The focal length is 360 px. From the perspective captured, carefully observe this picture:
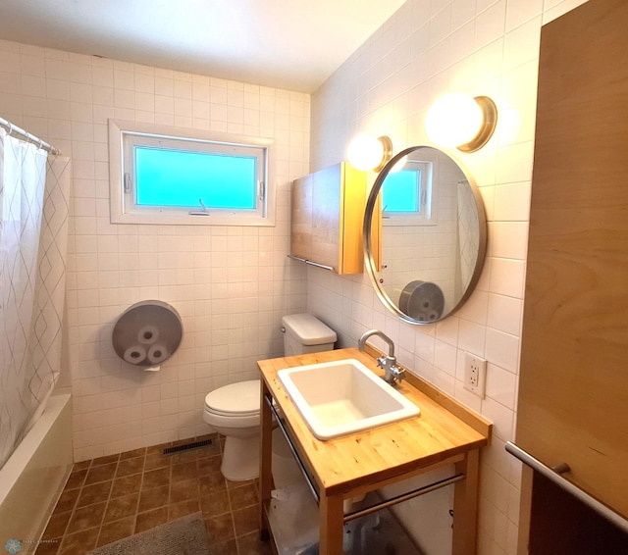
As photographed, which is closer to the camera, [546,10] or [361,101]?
[546,10]

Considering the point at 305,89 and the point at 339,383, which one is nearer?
the point at 339,383

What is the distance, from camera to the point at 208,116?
2182mm

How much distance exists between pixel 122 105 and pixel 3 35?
0.55 meters

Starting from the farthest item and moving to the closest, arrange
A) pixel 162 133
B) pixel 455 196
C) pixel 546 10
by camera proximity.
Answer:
pixel 162 133 → pixel 455 196 → pixel 546 10

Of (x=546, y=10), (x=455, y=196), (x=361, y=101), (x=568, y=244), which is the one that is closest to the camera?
(x=568, y=244)

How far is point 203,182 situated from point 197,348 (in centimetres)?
107

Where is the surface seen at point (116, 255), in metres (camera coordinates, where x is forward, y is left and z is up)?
(2.08, 1.15, 0.13)

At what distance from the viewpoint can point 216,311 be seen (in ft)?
7.64

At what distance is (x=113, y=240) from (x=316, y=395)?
148cm

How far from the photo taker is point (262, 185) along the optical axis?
238 cm

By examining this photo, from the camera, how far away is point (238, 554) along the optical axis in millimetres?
1557

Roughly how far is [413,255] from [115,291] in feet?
5.62

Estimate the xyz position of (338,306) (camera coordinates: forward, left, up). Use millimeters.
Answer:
(2070, -139, -168)

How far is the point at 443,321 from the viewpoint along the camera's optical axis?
4.23ft

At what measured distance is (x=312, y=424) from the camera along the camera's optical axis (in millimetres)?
1110

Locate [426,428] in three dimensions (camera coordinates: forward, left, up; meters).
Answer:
(1.14, -0.36, -0.48)

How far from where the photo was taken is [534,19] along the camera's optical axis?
36.9 inches

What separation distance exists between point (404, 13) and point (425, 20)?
0.52 ft

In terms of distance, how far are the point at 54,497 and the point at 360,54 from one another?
2.71 metres

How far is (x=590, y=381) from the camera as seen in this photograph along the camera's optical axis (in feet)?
1.96

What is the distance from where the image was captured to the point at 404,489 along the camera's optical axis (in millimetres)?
1526

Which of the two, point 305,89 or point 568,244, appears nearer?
point 568,244
